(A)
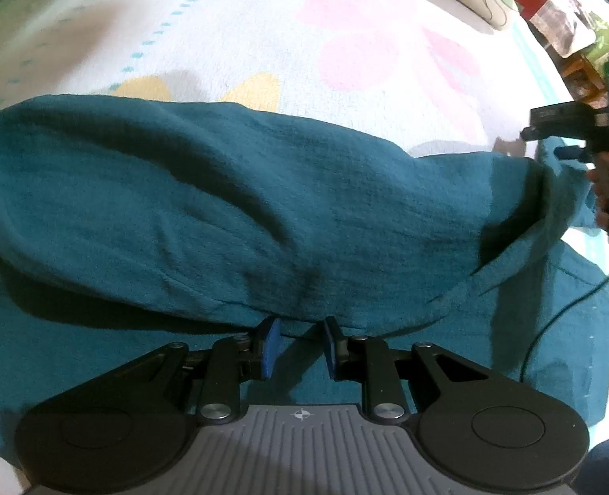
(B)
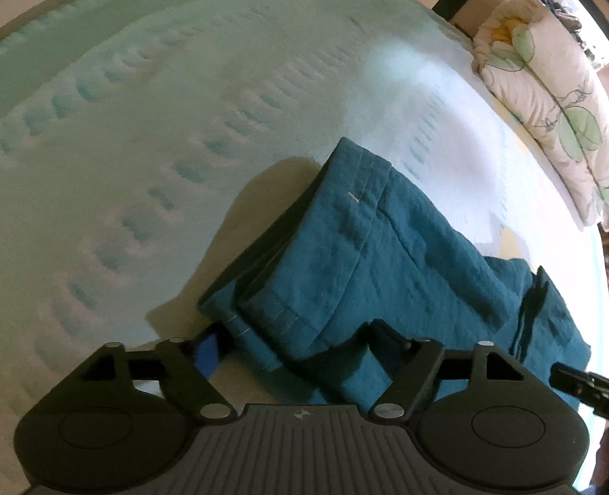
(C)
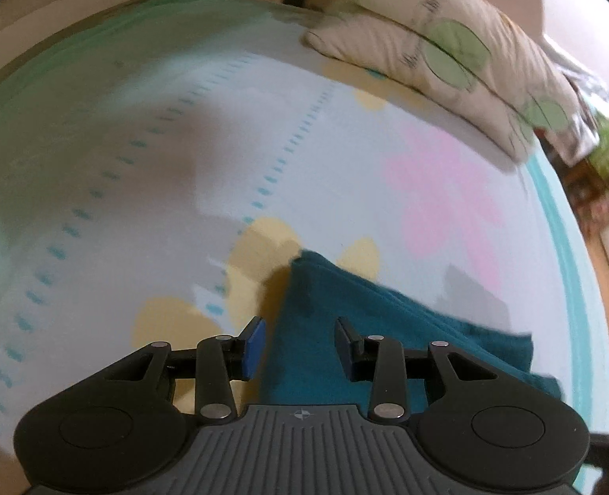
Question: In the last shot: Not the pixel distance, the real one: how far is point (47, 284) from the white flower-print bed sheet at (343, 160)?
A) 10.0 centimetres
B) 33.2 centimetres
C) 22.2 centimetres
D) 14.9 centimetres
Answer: B

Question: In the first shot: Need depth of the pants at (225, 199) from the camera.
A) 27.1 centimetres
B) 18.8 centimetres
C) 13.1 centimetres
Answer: C

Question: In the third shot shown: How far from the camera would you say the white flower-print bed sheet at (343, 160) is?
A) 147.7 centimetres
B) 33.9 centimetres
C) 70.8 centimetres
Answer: B

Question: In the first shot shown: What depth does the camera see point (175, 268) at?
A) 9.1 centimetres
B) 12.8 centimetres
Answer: B

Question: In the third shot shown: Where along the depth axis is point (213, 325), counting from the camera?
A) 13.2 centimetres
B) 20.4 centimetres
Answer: B

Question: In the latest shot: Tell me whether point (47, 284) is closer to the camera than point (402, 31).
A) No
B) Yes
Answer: B

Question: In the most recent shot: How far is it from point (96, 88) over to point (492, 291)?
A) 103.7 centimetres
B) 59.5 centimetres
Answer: B

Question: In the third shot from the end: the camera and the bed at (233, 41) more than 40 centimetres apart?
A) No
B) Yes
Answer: A

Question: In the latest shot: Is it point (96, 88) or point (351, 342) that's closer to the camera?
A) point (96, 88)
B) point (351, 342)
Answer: B

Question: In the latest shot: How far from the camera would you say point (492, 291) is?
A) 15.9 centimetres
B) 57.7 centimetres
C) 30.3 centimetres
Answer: C

